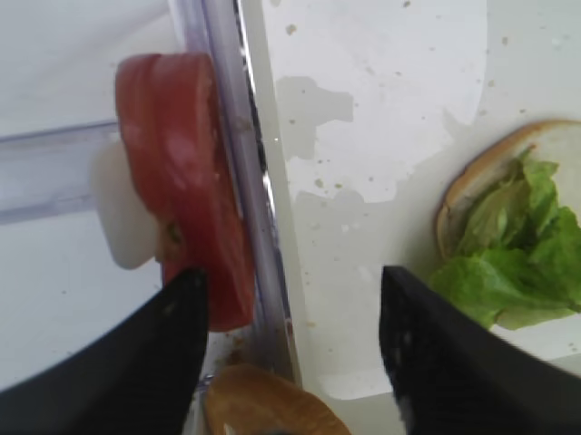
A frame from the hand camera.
- Which has more distance from the camera: pixel (403, 118) or pixel (353, 314)?
A. pixel (353, 314)
B. pixel (403, 118)
- A. pixel (353, 314)
- between pixel (338, 242) and pixel (148, 105) which is further from camera
A. pixel (148, 105)
B. pixel (338, 242)
- B. pixel (338, 242)
- how far apart pixel (418, 265) and pixel (148, 105)
A. 266 millimeters
B. 150 millimeters
- B. 150 millimeters
- Between pixel (191, 191) and pixel (353, 314), how far is it?
A. 133 millimeters
B. 89 millimeters
C. 198 millimeters
D. 297 millimeters
- A. 133 millimeters
- How far is pixel (418, 265) from where the picture was taken?
A. 466 millimeters
B. 2212 millimeters
C. 1015 millimeters
D. 214 millimeters
- D. 214 millimeters
